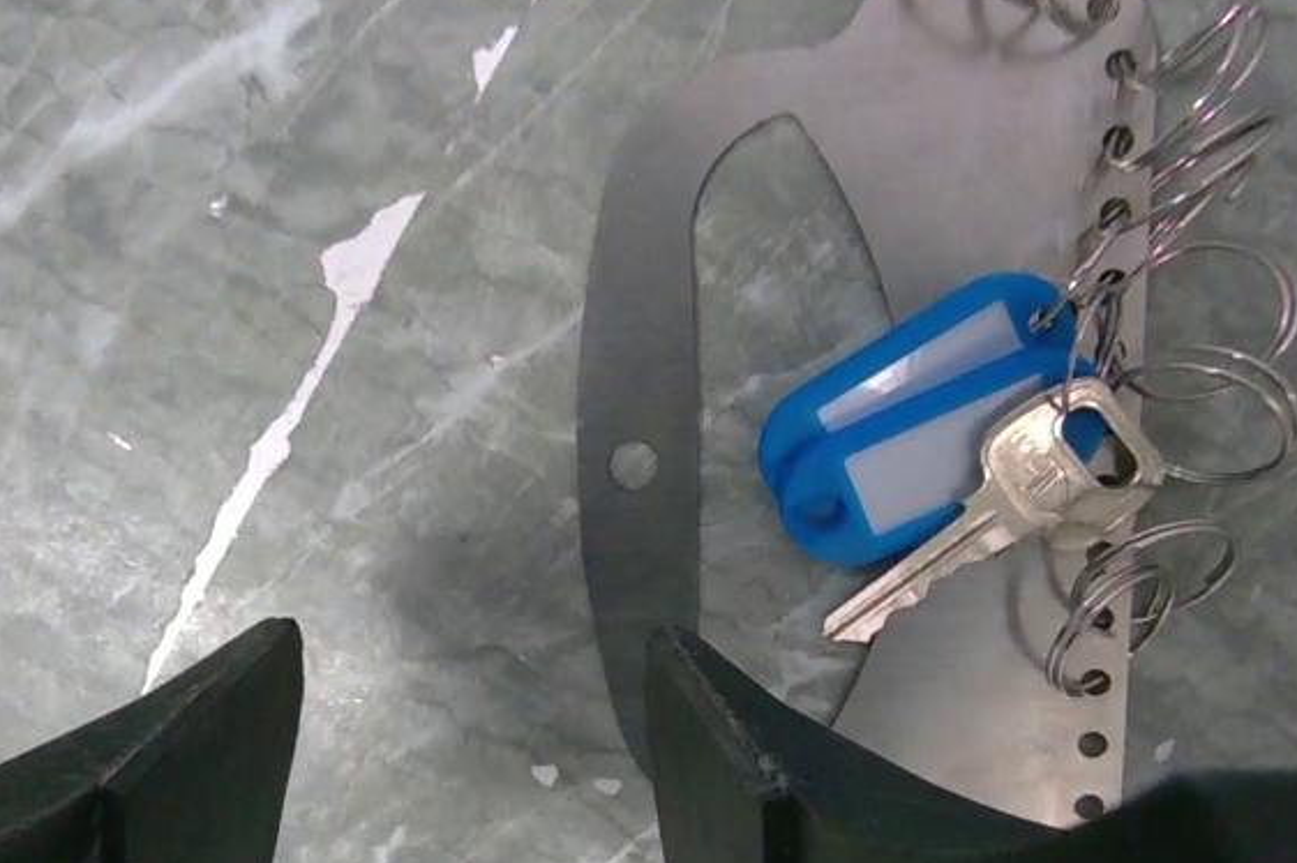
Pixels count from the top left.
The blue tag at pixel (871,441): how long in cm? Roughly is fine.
5 centimeters
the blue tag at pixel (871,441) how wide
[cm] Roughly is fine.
3 centimeters
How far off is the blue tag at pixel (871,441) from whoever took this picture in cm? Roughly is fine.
15 centimeters
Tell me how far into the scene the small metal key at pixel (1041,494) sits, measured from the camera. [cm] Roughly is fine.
15 centimeters
